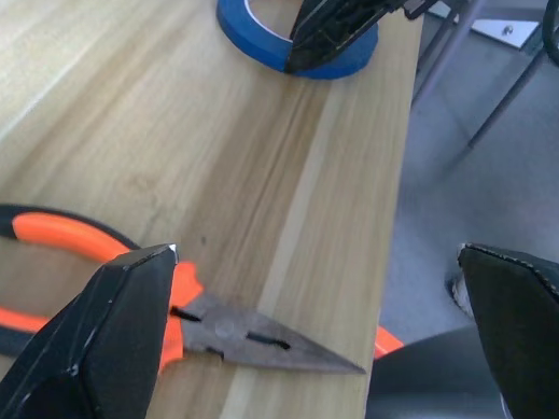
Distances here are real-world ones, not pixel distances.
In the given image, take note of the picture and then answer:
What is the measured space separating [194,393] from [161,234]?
0.071 m

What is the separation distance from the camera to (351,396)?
0.167 metres

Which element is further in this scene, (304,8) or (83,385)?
(304,8)

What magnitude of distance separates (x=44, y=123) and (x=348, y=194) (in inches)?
6.21

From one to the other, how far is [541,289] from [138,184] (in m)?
0.174

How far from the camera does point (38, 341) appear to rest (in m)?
0.063

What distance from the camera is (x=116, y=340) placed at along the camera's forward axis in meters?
0.068

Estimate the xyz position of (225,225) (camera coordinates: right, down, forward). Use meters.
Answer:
(-0.025, 0.008, 0.202)

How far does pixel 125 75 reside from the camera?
240 millimetres

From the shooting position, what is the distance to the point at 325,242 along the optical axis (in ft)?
0.689

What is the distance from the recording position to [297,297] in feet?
0.620

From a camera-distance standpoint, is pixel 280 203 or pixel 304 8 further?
pixel 304 8

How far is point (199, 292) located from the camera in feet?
0.546

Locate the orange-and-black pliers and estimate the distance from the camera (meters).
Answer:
[231,333], 0.161 meters

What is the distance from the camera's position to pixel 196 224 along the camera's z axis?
19.9 cm

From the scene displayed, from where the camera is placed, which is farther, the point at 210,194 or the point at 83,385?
the point at 210,194

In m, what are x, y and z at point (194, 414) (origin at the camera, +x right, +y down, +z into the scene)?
(-0.031, 0.074, 0.151)

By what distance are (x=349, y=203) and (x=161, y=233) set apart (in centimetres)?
9.9
